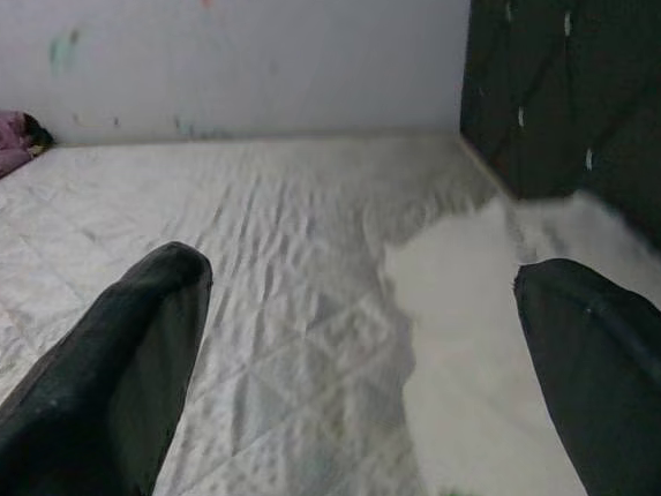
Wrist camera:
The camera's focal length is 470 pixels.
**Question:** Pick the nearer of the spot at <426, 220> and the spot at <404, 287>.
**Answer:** the spot at <404, 287>

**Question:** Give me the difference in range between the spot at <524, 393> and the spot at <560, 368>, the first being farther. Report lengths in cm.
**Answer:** approximately 30.5 centimetres

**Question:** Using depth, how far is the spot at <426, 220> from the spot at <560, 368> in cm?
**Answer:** approximately 87.6 centimetres

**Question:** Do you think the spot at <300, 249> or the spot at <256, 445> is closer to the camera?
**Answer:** the spot at <256, 445>

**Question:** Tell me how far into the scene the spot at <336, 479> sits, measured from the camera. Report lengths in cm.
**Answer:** approximately 49.1 centimetres

